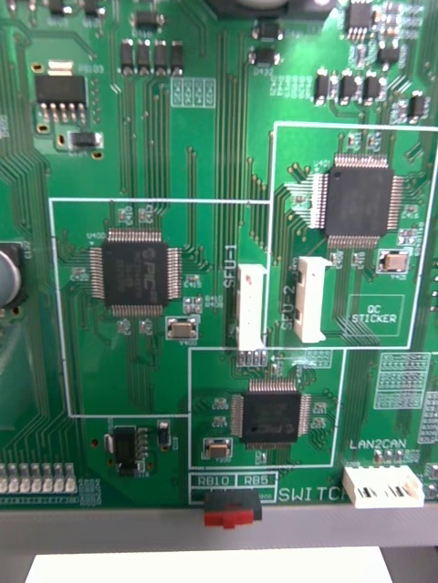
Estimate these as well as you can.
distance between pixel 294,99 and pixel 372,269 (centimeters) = 2.8
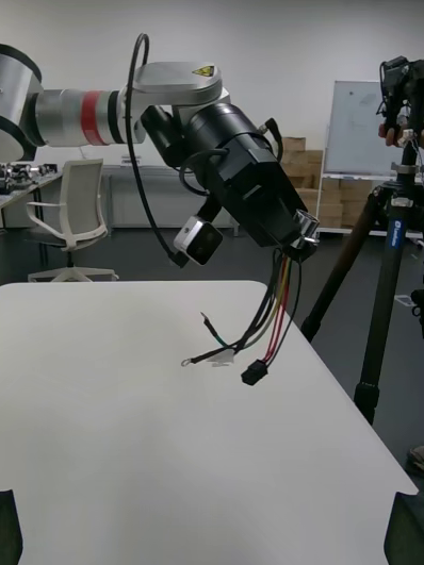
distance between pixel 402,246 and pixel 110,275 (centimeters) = 264.3
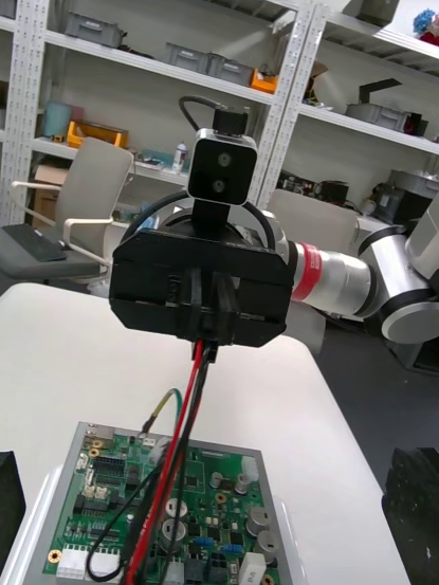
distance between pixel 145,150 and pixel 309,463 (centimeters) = 264.5
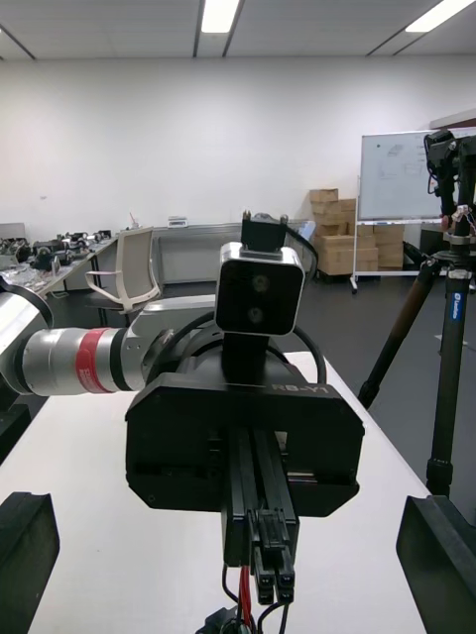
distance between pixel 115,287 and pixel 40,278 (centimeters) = 54.5
